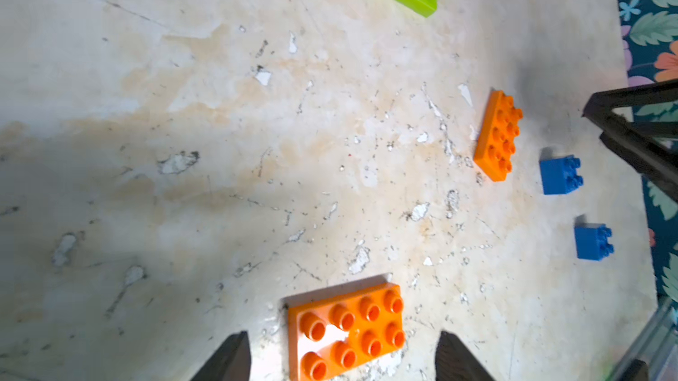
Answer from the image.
(1) Which is closer to the manipulator's fingertips, the blue brick at x=559, y=177 or the orange brick at x=345, y=330?
Solution: the orange brick
